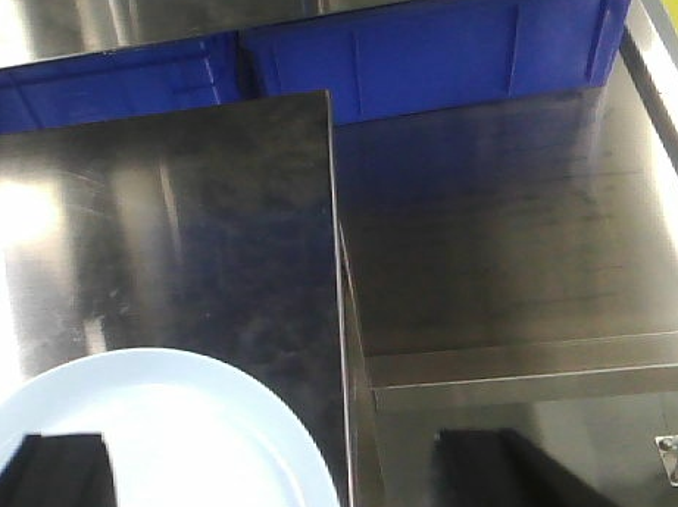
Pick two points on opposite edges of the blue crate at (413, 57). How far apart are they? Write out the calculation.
True span ≈ 45.6 cm
Edge pixels: (257, 84), (623, 23)
Span in pixels = √((623 − 257)² + (84 − 23)²) = 371 px
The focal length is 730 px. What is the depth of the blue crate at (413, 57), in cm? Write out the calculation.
Depth = focal length × true span / span in pixels = 730 × 45.6 / 371 = 89.7 cm
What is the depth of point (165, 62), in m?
0.85
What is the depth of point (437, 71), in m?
0.96
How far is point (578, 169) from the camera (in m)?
0.91
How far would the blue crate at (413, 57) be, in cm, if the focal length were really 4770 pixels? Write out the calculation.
Depth = focal length × true span / span in pixels = 4770 × 45.6 / 371 = 586.3 cm
